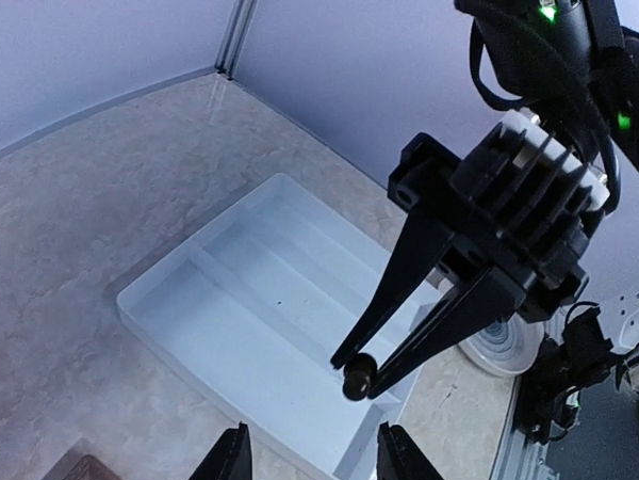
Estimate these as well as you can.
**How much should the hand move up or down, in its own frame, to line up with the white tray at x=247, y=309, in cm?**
Move the gripper 12.5 cm down.

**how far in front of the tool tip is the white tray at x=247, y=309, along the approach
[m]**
Close to 0.250 m.

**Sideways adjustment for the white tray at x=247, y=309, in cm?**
6.2 cm to the left.

